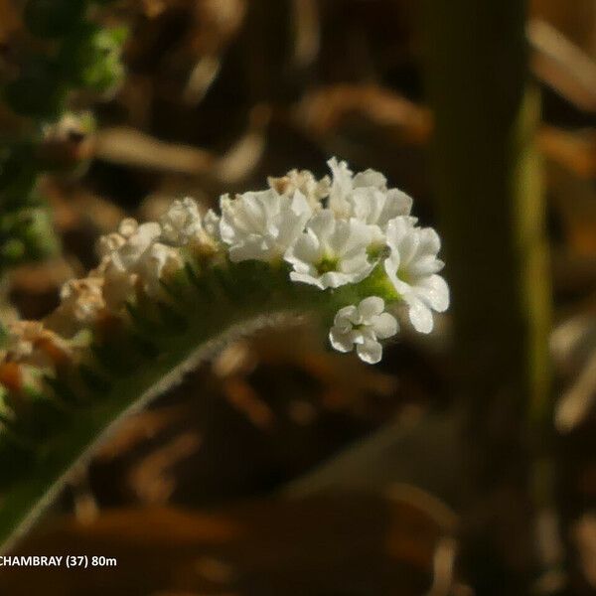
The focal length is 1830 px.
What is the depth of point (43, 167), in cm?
8.5
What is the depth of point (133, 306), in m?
0.075
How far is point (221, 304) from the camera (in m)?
0.073
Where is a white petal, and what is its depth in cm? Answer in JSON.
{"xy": [434, 292], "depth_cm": 6.8}
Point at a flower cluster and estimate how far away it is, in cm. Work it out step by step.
Location: (286, 238)
Endpoints: (18, 334), (438, 247)
Size in pixels = √((438 − 18)² + (334 − 247)²) = 429 px
True size ≈ 1.6 cm
Distance from the camera = focal length × true size / size in pixels = 1830 × 1.6 / 429 = 6.8 cm
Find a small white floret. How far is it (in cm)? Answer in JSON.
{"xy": [416, 270], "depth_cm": 6.8}
